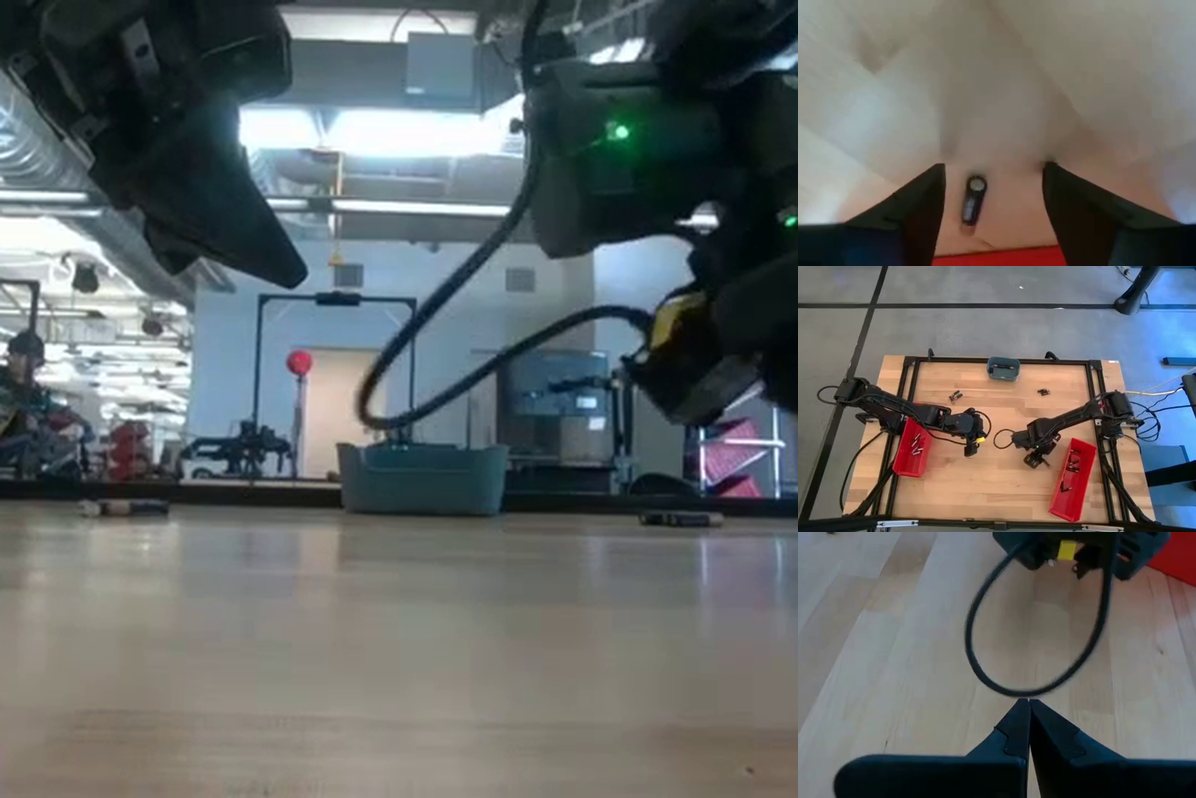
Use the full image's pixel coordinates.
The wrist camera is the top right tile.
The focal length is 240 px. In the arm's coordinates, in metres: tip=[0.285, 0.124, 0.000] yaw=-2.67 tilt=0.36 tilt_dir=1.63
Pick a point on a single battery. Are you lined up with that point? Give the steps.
Single battery: pixel (974, 198)
Spot straight below the gripper: (998, 171)
Gap right in the picture ≈ -0.011 m
Gap up in the picture ≈ -0.017 m
Picture right, in the arm's axes = (cos(yaw), sin(yaw)) = (cos(-2.67), sin(-2.67)) = (-0.891, -0.454)
Picture up, in the arm's axes = (-sin(yaw), cos(yaw)) = (0.454, -0.891)
Move = gap right × picture right + gap up × picture up = -0.011 × (-0.891, -0.454) + (-0.017) × (0.454, -0.891) = (0.002, 0.020) m
Goal = tip + move = (0.285, 0.124) + (0.002, 0.020) = (0.287, 0.144) m
Distance to move = √(0.002² + 0.020²) = 0.02010 m
Lined up (within 0.02 m)? 0.02010 ≥ 0.02, so no
